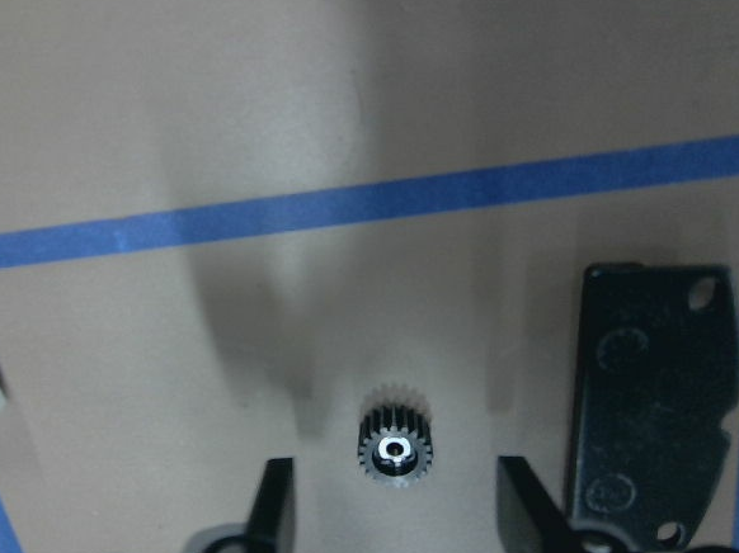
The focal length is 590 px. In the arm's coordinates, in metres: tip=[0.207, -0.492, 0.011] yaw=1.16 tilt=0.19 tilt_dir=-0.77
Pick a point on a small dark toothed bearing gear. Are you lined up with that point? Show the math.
Small dark toothed bearing gear: pixel (394, 449)
Going straight down, the gripper lands at: (394, 465)
Gap right in the image ≈ 0.000 m
Gap up in the image ≈ 0.004 m
Image right, in the arm's axes = (cos(yaw), sin(yaw)) = (cos(1.16), sin(1.16)) = (0.399, 0.917)
Image up, in the arm's axes = (-sin(yaw), cos(yaw)) = (-0.917, 0.399)
Move = gap right * image right + gap up * image up = 0.000 * (0.399, 0.917) + 0.004 * (-0.917, 0.399) = (-0.004, 0.002) m
New position = tip + move = (0.207, -0.492) + (-0.004, 0.002) = (0.203, -0.490) m
Length of the move = sqrt((-0.004)^2 + 0.002^2) = 0.004 m
Lined up (within 0.02 m)? 0.004 < 0.02, so yes
